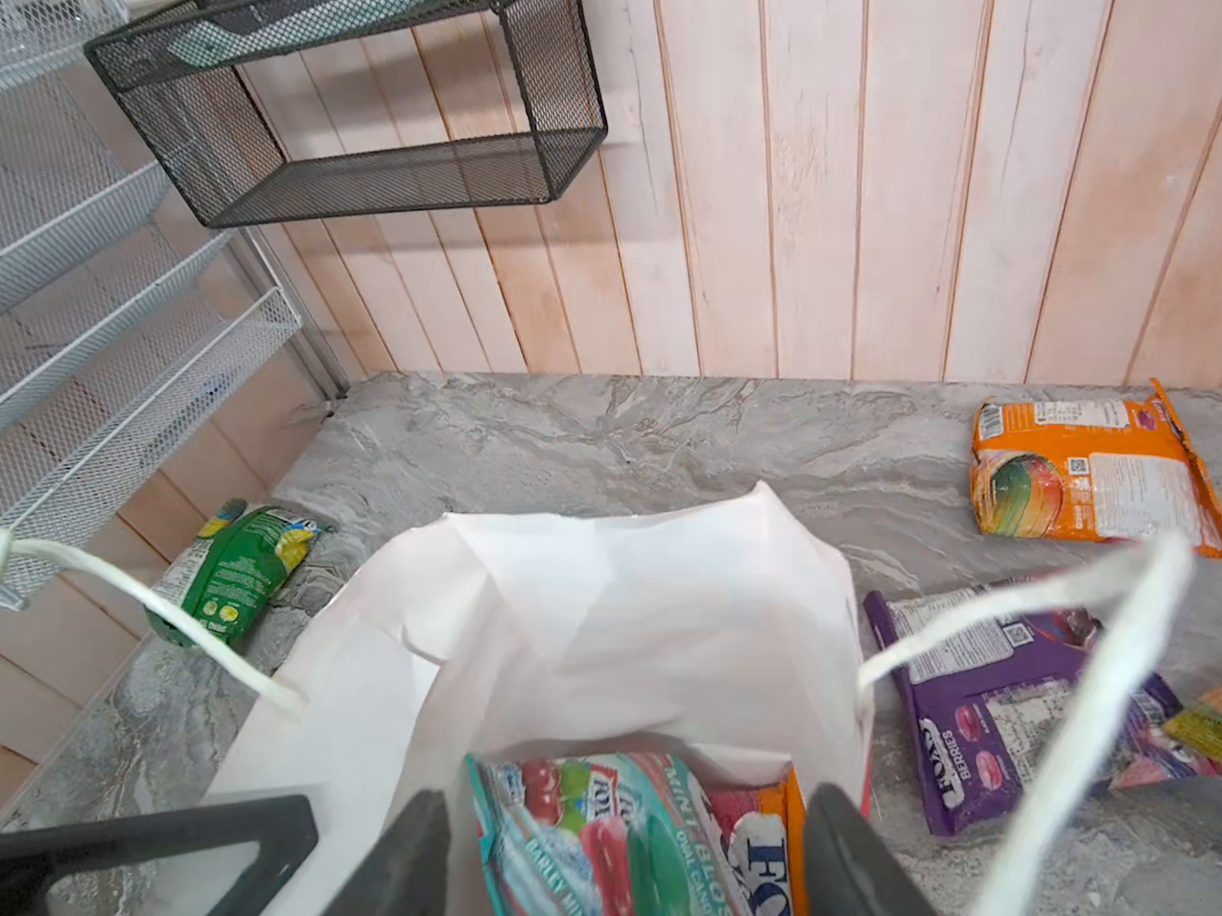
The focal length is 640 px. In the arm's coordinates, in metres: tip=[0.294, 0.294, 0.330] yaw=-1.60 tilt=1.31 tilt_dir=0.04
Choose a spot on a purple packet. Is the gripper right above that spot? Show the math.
Purple packet: pixel (985, 692)
Going straight down, the gripper lands: below the image
Error right in the image ≈ 0.147 m
Error up in the image ≈ 0.151 m
Image right, in the arm's axes = (cos(yaw), sin(yaw)) = (cos(-1.60), sin(-1.60)) = (-0.029, -1.000)
Image up, in the arm's axes = (-sin(yaw), cos(yaw)) = (1.000, -0.029)
Move = error right · image right + error up · image up = 0.147 · (-0.029, -1.000) + 0.151 · (1.000, -0.029) = (0.147, -0.151) m
New position = tip + move = (0.294, 0.294) + (0.147, -0.151) = (0.441, 0.143) m
Length of the move = √(0.147² + (-0.151)²) = 0.211 m
Lined up (within 0.02 m)? 0.211 ≥ 0.02, so no
